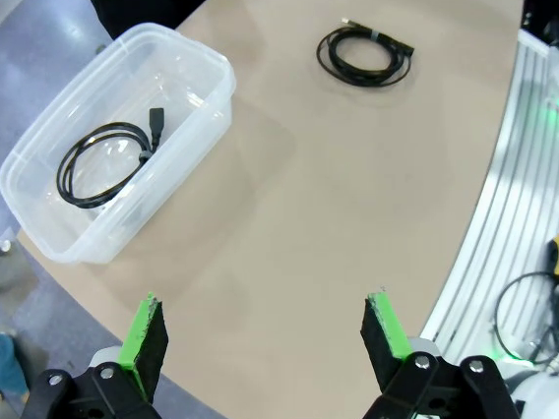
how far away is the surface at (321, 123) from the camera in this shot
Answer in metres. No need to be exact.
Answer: 0.52 metres
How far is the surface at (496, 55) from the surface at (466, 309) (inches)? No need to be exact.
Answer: 19 inches
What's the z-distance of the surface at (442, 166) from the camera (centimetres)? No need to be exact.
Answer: 49 centimetres
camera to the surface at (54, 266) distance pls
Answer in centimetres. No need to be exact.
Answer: 46 centimetres
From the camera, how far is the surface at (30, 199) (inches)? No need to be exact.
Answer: 17 inches
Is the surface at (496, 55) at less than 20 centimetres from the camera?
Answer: Nope
